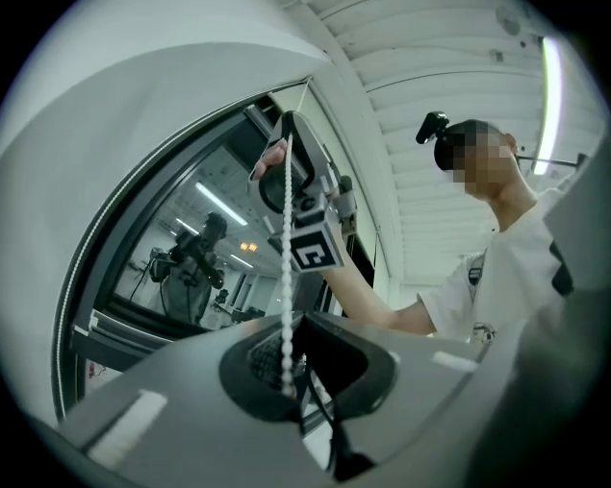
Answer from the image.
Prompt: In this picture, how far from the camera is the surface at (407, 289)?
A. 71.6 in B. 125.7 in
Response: B

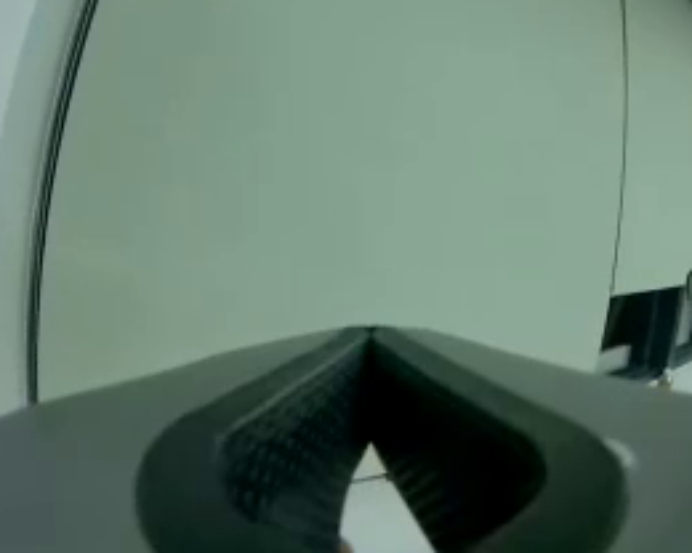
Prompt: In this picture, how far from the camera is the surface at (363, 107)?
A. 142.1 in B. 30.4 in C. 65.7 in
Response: B

